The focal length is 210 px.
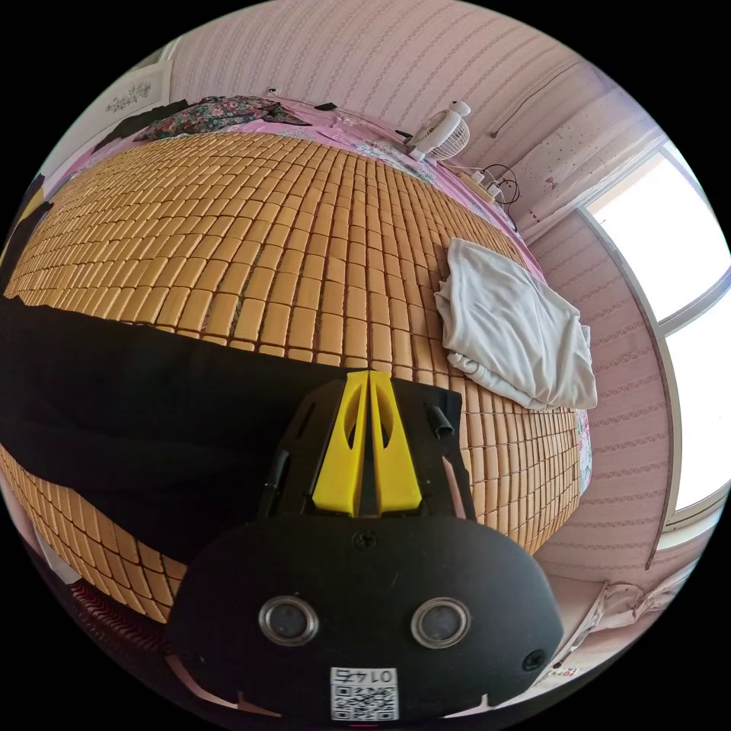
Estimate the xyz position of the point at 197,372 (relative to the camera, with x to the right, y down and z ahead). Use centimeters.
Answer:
(-12.9, 0.2, 13.2)

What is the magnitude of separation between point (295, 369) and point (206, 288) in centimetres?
12.0

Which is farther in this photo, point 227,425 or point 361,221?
point 361,221

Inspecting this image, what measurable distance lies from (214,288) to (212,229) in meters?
0.097

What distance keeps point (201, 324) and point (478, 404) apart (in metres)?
0.302

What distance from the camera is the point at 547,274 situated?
96.2cm

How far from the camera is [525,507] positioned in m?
0.216

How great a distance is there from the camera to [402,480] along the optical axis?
0.208ft

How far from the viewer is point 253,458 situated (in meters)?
0.134

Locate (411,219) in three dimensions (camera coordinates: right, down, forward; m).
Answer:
(0.082, -0.274, 0.325)

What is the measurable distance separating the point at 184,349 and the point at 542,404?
1.462 ft

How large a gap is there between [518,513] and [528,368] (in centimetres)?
20.3

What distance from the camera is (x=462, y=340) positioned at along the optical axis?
0.212m

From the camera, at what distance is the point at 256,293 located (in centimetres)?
17.7

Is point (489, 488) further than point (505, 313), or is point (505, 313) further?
point (505, 313)

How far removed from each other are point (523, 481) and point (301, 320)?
1.148 feet

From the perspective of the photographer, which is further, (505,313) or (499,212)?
(499,212)

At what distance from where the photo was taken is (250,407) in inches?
5.66

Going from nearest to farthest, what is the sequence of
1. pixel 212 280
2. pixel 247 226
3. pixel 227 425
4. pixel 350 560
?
pixel 350 560 < pixel 227 425 < pixel 212 280 < pixel 247 226

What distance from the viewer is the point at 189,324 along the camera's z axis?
0.144 m

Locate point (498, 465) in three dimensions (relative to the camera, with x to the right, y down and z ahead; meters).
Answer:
(0.164, 0.118, 0.219)

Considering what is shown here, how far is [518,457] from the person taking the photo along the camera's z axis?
0.780ft

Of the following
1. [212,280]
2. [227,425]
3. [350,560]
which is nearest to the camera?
[350,560]
